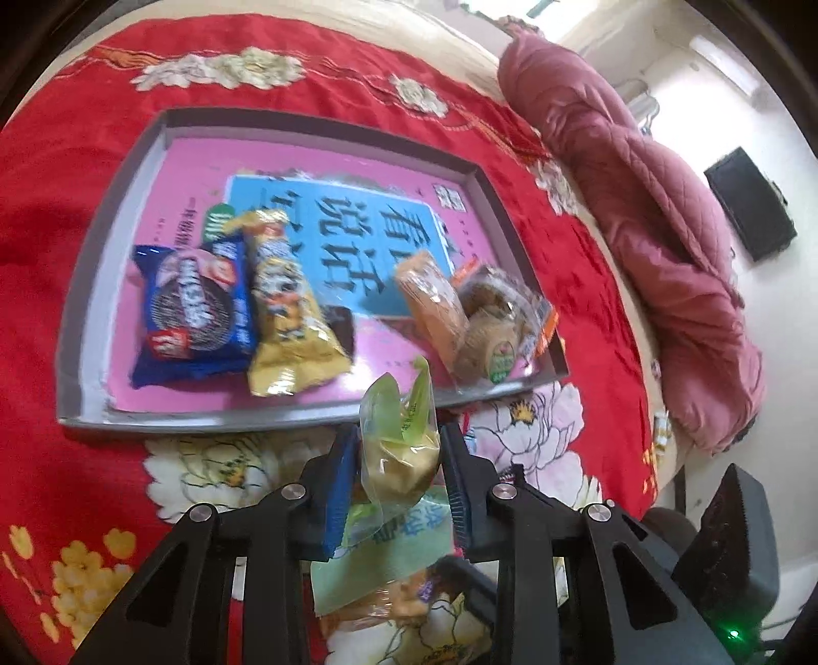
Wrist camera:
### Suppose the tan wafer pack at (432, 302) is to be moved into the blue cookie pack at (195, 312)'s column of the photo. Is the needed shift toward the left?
yes

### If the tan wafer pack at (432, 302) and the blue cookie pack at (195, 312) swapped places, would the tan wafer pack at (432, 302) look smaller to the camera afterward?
no

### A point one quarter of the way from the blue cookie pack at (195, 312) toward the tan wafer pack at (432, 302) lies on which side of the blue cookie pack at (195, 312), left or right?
right

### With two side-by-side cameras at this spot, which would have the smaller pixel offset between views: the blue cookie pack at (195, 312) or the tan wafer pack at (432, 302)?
the tan wafer pack

